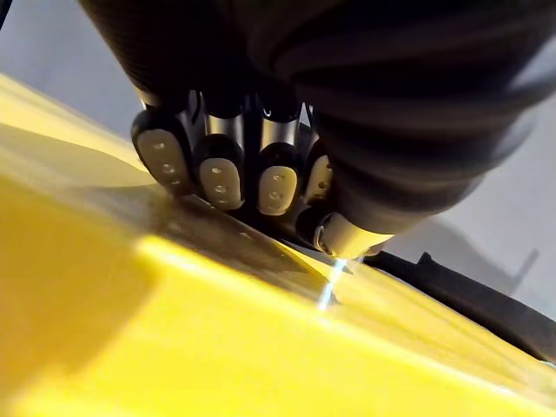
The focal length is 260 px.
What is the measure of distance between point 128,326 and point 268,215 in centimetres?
8.0

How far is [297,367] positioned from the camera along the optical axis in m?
0.065

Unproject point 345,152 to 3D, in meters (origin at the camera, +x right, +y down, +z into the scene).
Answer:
(0.016, -0.016, 0.066)

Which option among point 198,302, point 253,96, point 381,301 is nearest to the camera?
point 198,302

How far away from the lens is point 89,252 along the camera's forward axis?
5.7cm

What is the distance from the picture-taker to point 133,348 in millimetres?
72

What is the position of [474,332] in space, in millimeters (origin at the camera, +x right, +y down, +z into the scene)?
(161, 97, 220)

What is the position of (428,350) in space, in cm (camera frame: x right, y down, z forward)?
(4.5, 4.2, 8.2)

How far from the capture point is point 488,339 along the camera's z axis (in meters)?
0.235

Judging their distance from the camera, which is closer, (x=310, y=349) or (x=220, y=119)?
(x=310, y=349)

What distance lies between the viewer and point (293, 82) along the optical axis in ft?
0.211

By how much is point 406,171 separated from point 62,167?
10.9cm

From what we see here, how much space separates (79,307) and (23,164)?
37 millimetres

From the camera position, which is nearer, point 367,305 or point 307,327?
point 307,327

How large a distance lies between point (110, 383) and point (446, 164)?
103mm

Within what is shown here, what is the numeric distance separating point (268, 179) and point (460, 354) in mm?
107

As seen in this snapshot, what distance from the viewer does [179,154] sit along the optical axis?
0.331 feet

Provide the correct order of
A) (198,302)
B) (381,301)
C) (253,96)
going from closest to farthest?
(198,302)
(253,96)
(381,301)

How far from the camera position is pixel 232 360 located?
0.066m

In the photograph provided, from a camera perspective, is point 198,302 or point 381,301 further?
point 381,301

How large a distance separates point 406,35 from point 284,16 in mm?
29

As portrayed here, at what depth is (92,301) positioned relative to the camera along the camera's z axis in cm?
6.0

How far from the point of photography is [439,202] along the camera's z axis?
9.7cm
